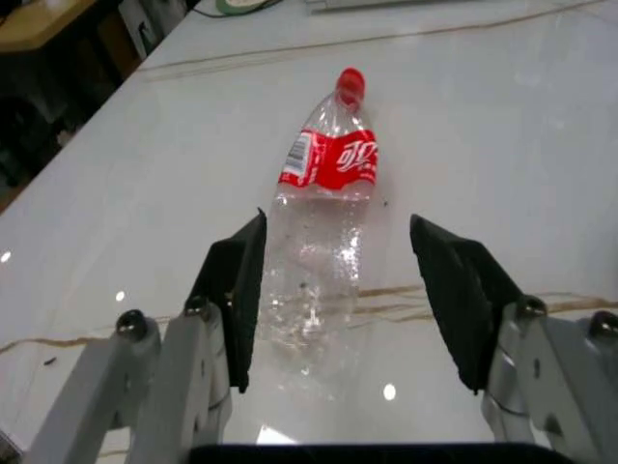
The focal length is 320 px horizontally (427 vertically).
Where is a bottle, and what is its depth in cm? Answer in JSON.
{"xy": [326, 179], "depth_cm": 28.3}
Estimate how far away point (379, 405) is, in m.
0.19
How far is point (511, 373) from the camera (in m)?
0.08
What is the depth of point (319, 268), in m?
0.25
